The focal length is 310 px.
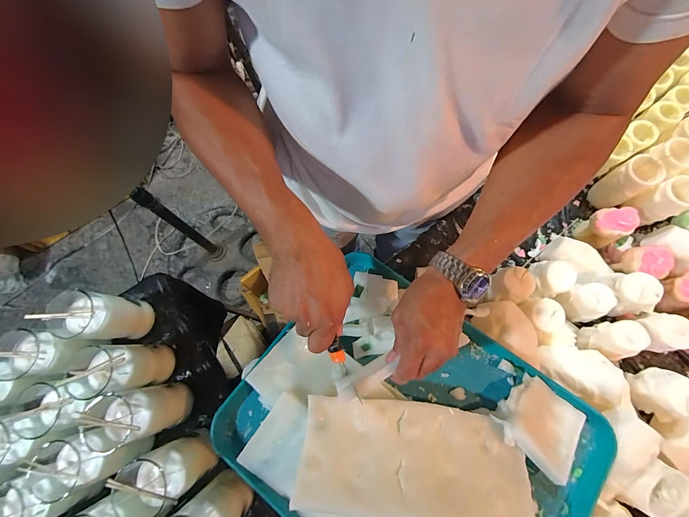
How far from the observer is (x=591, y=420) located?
0.425 meters

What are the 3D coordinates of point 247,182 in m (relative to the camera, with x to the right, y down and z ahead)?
(-0.103, -0.080, 0.328)

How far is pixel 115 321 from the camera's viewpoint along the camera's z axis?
48.3 cm

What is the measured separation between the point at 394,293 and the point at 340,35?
0.353m

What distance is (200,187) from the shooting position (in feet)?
5.161

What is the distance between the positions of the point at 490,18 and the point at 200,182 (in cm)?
163.0

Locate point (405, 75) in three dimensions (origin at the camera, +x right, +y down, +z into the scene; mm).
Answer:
(45, -136, 230)

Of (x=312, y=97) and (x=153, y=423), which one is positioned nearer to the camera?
(x=312, y=97)

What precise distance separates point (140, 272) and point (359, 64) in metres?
1.596

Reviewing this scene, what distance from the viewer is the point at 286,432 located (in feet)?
1.334

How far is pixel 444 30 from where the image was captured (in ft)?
0.638

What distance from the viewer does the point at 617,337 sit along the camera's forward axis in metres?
0.490

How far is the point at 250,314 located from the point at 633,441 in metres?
1.279

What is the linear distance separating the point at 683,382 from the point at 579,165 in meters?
0.407

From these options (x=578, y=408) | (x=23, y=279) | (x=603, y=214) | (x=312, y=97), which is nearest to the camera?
(x=312, y=97)

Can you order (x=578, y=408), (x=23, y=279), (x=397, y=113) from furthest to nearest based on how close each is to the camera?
(x=23, y=279) → (x=578, y=408) → (x=397, y=113)

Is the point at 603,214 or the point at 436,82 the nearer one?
the point at 436,82

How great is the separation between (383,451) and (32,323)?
1.720 ft

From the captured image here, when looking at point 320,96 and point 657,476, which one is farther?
point 657,476

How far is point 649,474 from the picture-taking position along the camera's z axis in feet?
1.374

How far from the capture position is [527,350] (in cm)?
47.0

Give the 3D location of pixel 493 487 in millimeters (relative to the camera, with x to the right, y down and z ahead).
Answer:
(178, 275, 373)

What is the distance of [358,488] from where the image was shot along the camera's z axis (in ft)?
1.186
